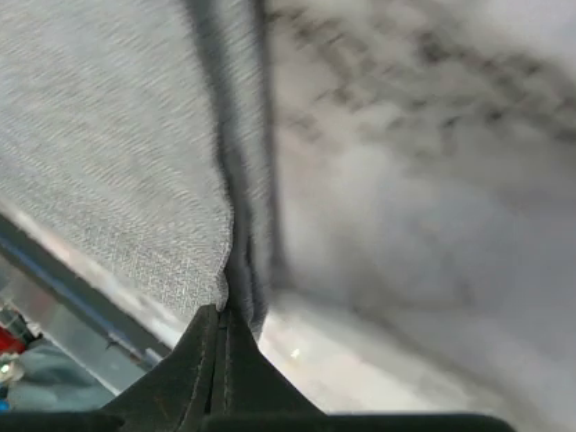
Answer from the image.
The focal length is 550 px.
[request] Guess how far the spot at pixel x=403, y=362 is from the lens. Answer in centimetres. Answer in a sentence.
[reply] The depth of the spot at pixel x=403, y=362 is 14.0 centimetres.
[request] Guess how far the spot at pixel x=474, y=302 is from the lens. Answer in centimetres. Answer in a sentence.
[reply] The depth of the spot at pixel x=474, y=302 is 10.3 centimetres.
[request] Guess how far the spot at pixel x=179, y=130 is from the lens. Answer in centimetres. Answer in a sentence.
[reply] The depth of the spot at pixel x=179, y=130 is 11.7 centimetres.
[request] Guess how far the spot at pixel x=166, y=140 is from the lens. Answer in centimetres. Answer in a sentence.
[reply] The depth of the spot at pixel x=166, y=140 is 12.4 centimetres.
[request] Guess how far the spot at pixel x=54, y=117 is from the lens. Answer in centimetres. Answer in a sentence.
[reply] The depth of the spot at pixel x=54, y=117 is 15.4 centimetres.
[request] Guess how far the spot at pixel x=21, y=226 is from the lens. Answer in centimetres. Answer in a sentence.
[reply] The depth of the spot at pixel x=21, y=226 is 31.1 centimetres.
